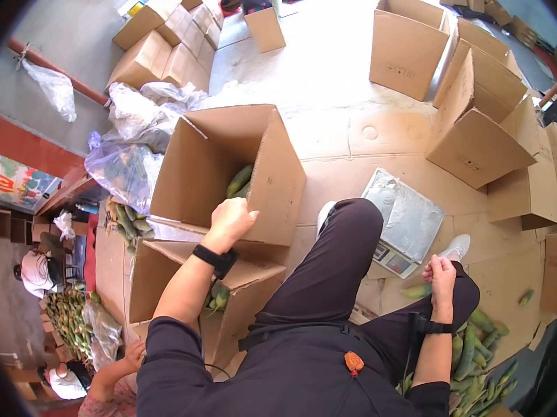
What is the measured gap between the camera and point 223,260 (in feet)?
1.173

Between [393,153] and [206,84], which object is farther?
[206,84]

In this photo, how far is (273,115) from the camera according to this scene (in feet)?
1.538

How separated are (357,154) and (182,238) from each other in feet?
2.821

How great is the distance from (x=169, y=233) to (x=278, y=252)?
476mm

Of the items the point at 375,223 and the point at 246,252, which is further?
the point at 246,252

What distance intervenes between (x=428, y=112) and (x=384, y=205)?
2.079 ft

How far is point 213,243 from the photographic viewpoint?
347 millimetres

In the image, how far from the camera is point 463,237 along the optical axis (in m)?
0.664

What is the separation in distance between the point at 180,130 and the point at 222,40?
4.885 ft

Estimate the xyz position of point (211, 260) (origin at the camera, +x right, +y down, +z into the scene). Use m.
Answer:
(-0.113, 0.087, 0.342)

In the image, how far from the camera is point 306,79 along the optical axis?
1.061 m

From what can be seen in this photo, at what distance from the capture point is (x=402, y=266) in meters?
0.701

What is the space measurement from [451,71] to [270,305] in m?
1.133

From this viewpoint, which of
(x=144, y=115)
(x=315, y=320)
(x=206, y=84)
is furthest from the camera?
(x=206, y=84)

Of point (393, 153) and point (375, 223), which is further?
point (393, 153)

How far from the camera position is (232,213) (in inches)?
15.31

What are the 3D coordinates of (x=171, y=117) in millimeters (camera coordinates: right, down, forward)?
(-546, -458, 923)

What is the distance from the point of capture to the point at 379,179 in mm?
744

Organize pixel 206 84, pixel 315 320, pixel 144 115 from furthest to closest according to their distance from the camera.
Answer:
pixel 206 84, pixel 144 115, pixel 315 320

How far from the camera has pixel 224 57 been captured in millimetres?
1291

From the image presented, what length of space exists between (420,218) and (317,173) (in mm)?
476

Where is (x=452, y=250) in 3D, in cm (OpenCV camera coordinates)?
(67.3, 16.6, 62.2)
